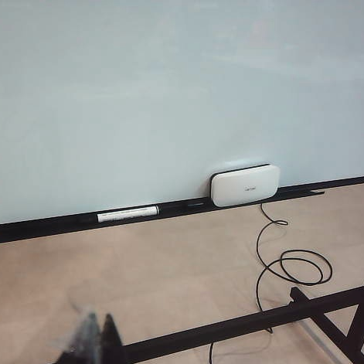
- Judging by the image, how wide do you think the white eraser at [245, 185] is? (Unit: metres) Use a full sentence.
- Width-wise, the white eraser at [245, 185] comes in at 0.064 m.
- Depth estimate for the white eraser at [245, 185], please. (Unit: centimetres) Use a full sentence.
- The range from the camera to the white eraser at [245, 185] is 61.8 cm.
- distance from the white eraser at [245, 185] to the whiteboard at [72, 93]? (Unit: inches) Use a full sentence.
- Measured point to point, the white eraser at [245, 185] and the whiteboard at [72, 93] are 13.2 in apart.
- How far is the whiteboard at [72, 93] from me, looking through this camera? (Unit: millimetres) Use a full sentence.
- The whiteboard at [72, 93] appears at a camera distance of 499 mm.
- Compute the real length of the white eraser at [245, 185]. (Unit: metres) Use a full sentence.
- The longest visible dimension of the white eraser at [245, 185] is 0.134 m.
